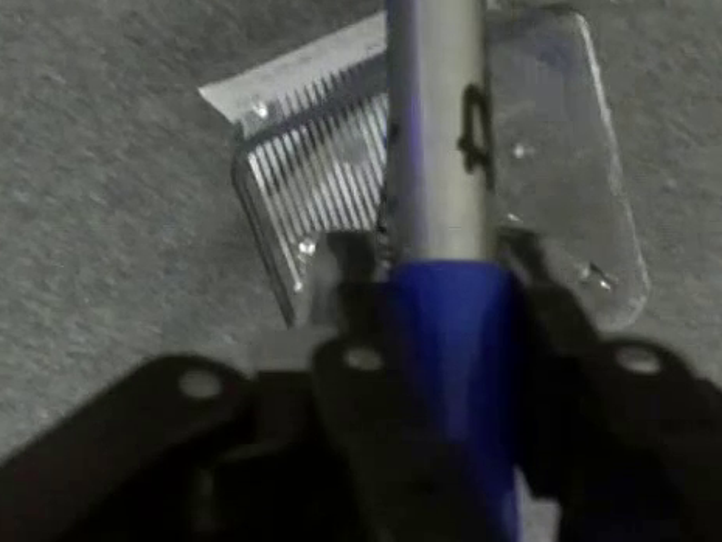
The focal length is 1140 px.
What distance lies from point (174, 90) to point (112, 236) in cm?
5.1

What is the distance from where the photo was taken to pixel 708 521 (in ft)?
0.323

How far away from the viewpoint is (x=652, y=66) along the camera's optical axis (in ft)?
1.312

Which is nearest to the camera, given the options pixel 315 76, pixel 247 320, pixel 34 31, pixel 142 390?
pixel 142 390

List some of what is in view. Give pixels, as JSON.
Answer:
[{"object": "clear tray", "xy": [556, 121]}]

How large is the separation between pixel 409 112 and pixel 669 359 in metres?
0.050

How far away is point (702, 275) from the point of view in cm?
44.4

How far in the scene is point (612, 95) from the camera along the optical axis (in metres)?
0.399

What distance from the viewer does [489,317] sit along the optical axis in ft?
0.504

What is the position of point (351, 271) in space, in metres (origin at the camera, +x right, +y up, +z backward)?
(-0.001, 0.000, -0.154)

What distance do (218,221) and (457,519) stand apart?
277 mm

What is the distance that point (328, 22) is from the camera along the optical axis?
0.351 meters

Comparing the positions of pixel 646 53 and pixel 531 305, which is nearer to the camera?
pixel 531 305

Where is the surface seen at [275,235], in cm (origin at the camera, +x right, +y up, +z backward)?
(-2.8, 1.2, -36.6)

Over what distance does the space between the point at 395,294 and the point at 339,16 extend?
0.217m

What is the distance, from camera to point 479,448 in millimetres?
147

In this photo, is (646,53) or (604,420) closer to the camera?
(604,420)

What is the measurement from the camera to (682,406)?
12.4 cm
